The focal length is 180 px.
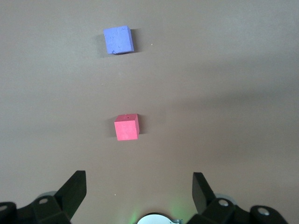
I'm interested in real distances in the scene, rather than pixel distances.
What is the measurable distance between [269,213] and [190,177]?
566mm

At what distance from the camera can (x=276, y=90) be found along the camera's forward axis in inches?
20.77

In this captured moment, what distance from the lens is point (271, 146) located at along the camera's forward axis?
583 mm

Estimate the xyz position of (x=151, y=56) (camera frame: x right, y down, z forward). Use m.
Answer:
(0.003, -0.161, 0.511)

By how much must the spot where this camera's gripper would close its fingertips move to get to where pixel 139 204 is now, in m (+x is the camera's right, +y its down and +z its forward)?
(-0.033, 0.274, 0.507)

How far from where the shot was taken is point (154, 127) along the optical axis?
1.889 ft

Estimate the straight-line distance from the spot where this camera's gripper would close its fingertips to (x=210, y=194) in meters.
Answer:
0.070

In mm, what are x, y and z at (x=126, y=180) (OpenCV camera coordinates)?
(-87, 237, 641)

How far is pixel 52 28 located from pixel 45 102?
0.219 metres

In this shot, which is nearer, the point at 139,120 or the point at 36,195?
the point at 139,120

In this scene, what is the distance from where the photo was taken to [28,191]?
66.8 cm

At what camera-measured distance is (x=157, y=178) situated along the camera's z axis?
0.634 metres

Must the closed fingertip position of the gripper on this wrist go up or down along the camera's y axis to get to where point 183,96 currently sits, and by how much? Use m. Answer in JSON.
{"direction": "up", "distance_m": 0.114}

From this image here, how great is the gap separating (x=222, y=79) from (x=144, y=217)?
1.840 feet

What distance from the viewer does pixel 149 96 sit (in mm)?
546

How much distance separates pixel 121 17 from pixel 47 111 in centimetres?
36.4

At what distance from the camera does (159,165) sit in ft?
2.026

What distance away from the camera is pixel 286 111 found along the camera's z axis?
1.790 ft

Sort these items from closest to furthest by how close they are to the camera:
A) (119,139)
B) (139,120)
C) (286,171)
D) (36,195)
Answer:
1. (119,139)
2. (139,120)
3. (286,171)
4. (36,195)

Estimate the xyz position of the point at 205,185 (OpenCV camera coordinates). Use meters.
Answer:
(0.038, 0.050, 0.126)

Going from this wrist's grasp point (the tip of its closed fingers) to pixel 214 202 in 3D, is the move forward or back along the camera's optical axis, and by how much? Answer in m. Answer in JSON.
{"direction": "back", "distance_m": 0.059}

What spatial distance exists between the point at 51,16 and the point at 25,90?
0.234 metres

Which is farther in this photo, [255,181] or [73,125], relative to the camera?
[255,181]

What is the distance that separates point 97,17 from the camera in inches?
19.02

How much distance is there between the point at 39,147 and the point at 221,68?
63.9 cm

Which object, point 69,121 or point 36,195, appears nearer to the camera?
point 69,121

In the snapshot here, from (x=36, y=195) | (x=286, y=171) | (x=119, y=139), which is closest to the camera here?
(x=119, y=139)
